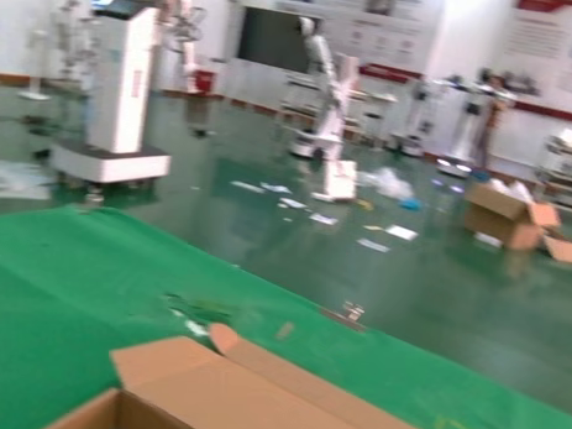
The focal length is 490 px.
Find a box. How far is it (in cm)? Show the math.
Pixel: (515, 221)
Opposite edges: (468, 207), (542, 230)
Apparent size = √((542 − 468)² + (230 − 207)²) = 77 px
Physical size ≈ 56.3 cm
Depth = focal length × physical size ÷ apparent size = 490 × 56.3 ÷ 77 = 358.3 cm
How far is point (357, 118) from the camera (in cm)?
593.9
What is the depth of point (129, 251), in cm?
77.2
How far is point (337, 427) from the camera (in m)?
0.494
